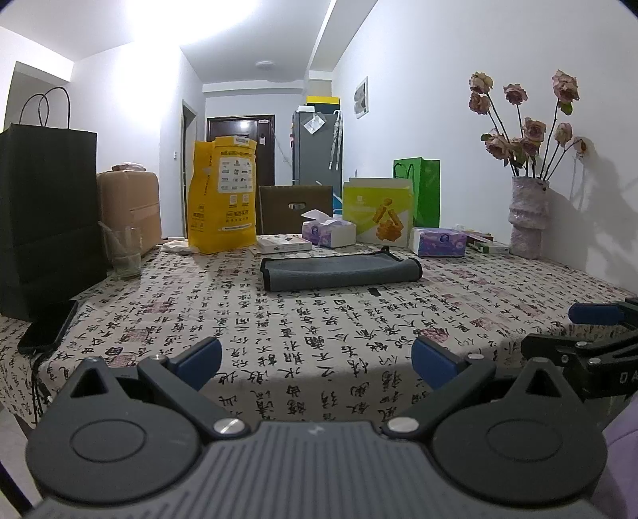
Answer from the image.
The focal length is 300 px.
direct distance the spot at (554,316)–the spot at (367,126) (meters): 2.414
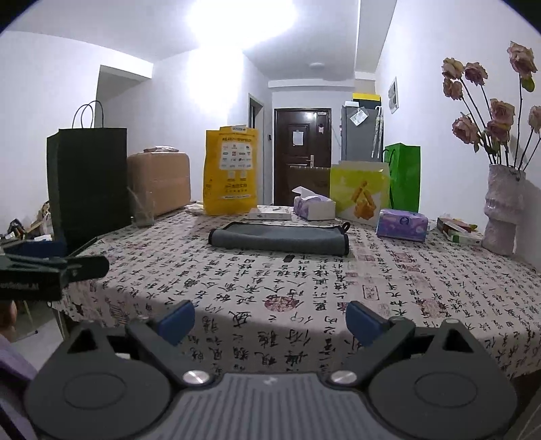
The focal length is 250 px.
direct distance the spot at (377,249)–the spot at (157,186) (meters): 0.715
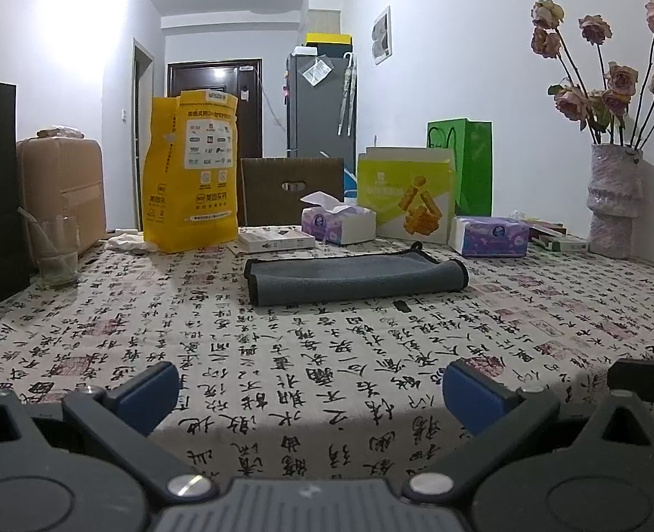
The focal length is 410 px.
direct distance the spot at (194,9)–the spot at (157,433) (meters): 4.986
